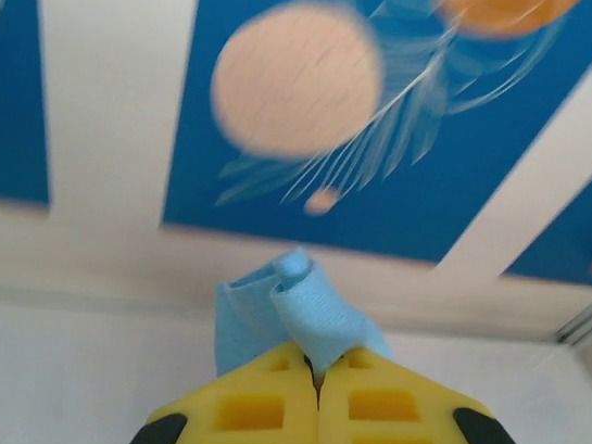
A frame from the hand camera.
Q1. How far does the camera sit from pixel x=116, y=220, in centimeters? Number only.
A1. 53.9

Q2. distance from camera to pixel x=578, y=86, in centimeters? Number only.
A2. 46.4

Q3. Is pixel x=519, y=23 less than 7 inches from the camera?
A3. No

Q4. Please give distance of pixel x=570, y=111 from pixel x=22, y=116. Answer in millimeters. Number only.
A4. 604

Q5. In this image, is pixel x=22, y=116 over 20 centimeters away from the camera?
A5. Yes

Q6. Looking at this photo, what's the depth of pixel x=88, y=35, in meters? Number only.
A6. 0.382

